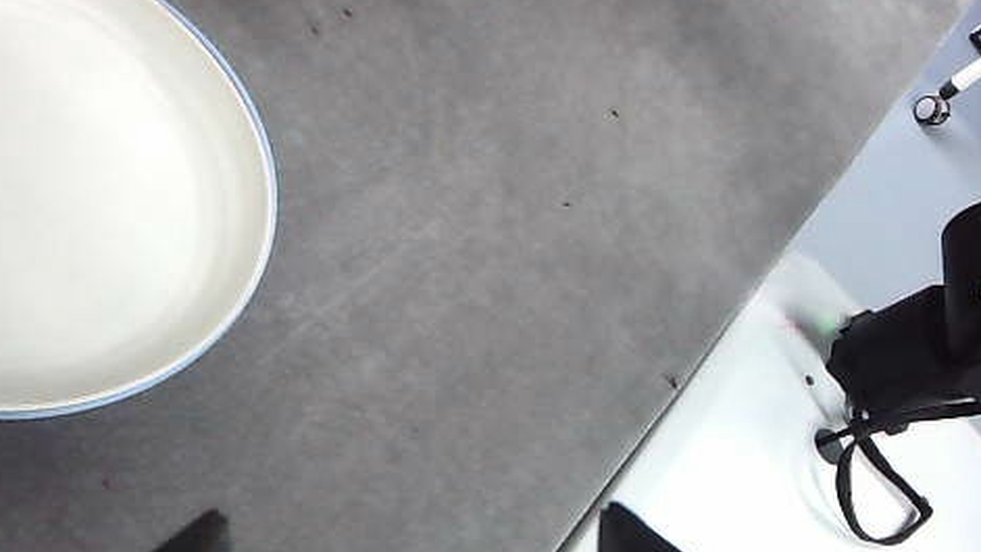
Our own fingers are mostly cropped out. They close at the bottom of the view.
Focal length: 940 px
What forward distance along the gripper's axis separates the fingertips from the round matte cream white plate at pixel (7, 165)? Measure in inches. It's 9.6 inches.
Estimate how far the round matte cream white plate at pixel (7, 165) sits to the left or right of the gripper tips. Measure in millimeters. 154 millimeters to the left to line up with the round matte cream white plate at pixel (7, 165).
